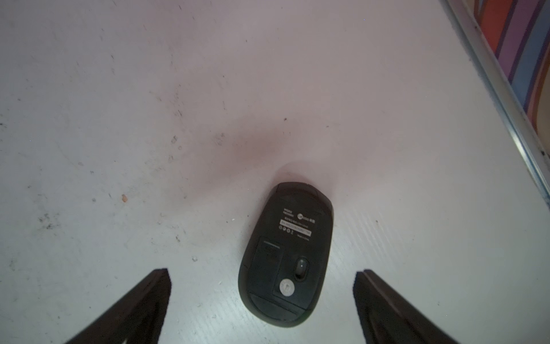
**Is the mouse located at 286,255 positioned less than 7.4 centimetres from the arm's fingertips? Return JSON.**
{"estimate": true}

